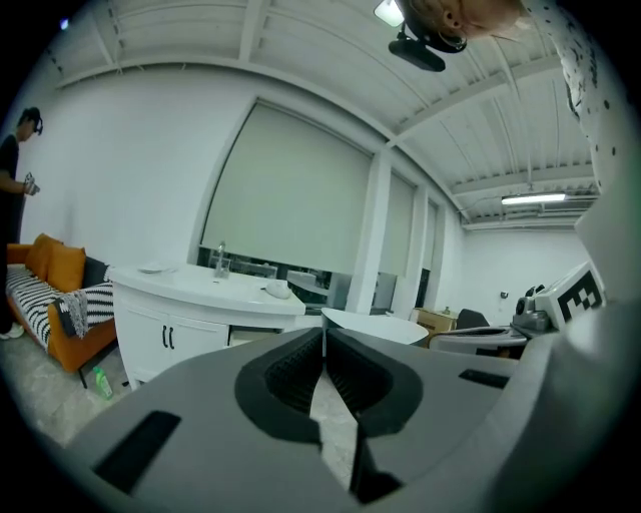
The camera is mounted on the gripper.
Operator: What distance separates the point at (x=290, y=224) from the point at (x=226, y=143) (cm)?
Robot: The point at (x=290, y=224) and the point at (x=226, y=143) are 100 centimeters apart.
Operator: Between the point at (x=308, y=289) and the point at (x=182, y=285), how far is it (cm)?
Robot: A straight line from the point at (x=182, y=285) to the point at (x=308, y=289) would be 130 centimeters long.
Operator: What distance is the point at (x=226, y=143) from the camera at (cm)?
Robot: The z-distance from the camera to the point at (x=226, y=143) is 105 centimeters.
